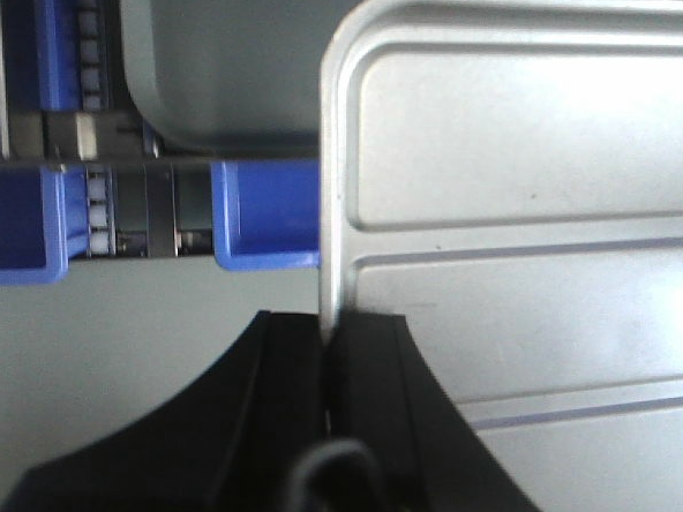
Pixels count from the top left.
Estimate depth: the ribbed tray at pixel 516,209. about 0.133 m
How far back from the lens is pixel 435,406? about 0.087 m
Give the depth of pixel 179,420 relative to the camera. about 0.075 m
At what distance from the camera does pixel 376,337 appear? about 0.108 m
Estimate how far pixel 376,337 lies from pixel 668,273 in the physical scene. about 0.092 m
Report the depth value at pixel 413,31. about 0.121 m
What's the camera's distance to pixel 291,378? about 0.095 m
